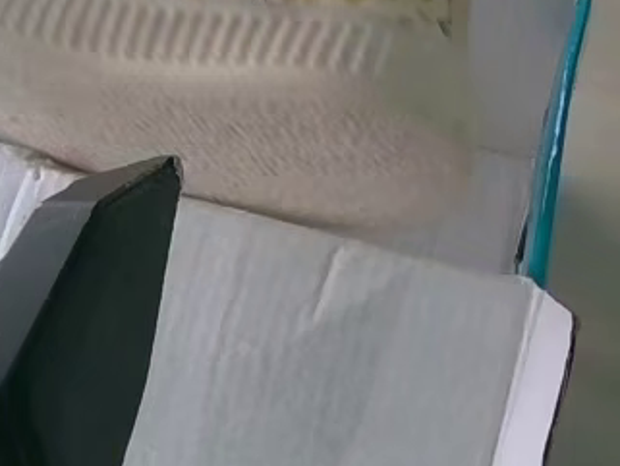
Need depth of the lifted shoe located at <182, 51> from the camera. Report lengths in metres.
0.162 meters.
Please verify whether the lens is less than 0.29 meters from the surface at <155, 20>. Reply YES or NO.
YES.
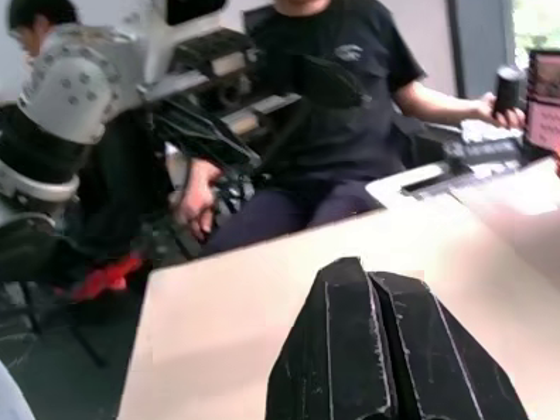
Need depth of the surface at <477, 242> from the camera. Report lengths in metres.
0.529 meters.
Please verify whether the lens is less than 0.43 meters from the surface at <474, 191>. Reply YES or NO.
NO.
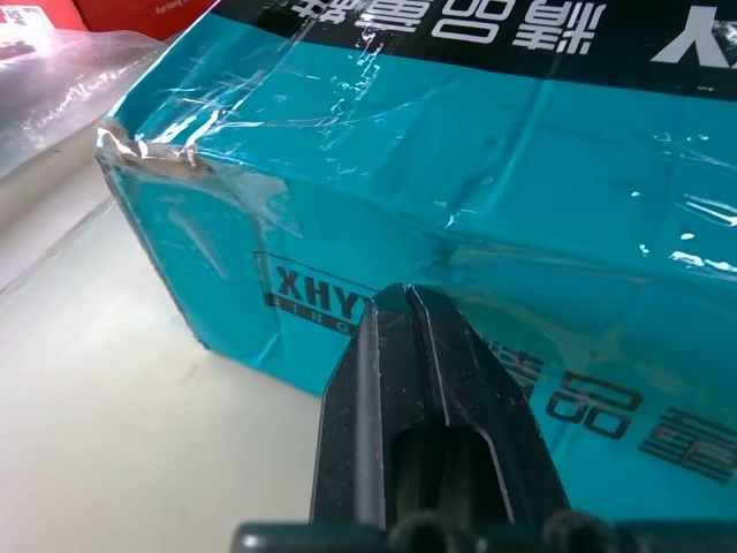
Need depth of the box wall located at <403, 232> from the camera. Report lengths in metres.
0.092 meters.
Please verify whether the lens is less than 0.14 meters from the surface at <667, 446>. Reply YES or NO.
YES.
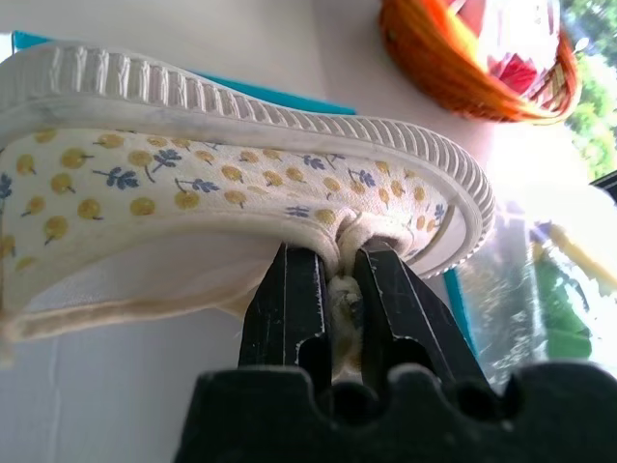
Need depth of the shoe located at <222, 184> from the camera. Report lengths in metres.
0.089 meters.
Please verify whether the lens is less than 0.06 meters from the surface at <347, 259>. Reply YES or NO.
NO.
